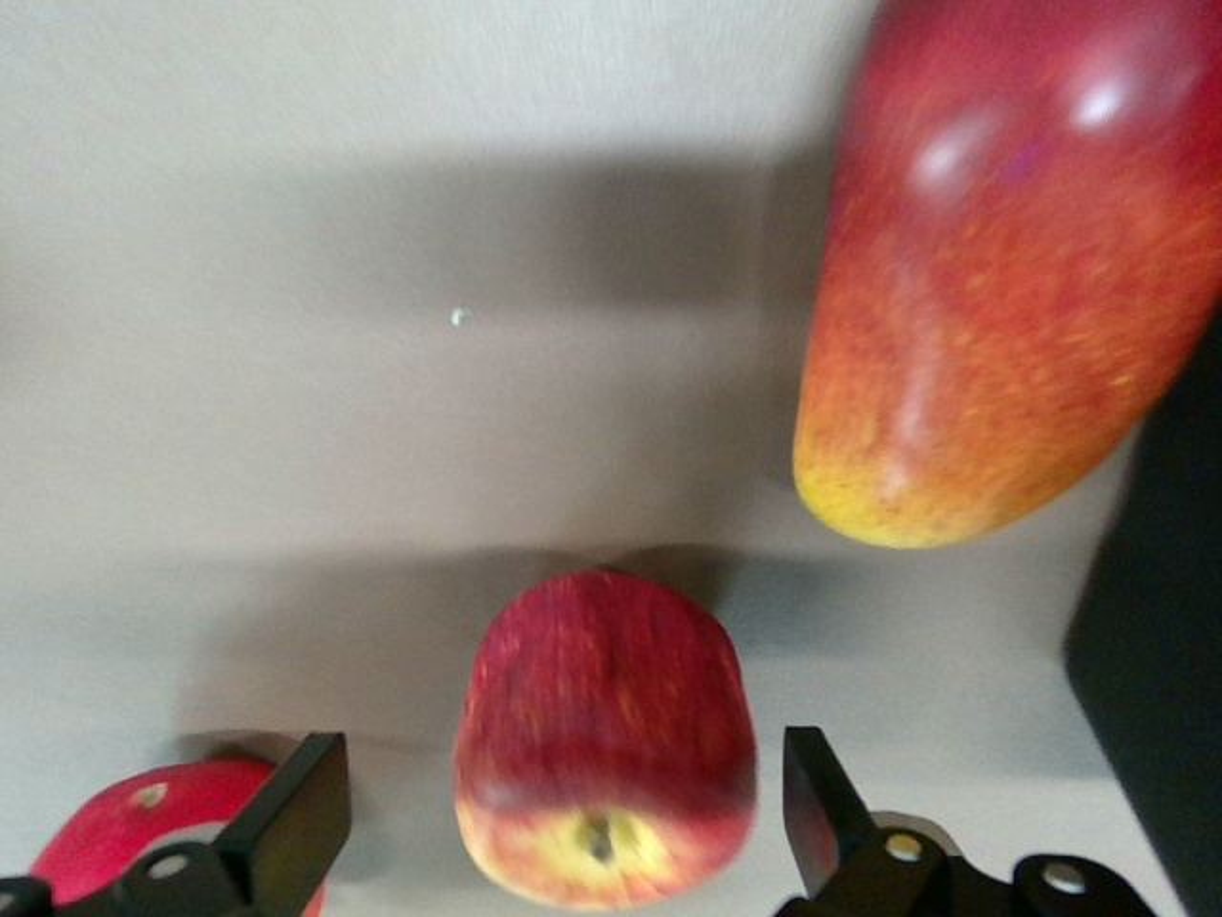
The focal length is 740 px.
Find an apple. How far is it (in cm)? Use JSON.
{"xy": [604, 749], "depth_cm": 13.8}
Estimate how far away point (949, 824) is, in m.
0.235
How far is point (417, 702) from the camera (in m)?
0.223
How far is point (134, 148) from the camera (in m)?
0.151
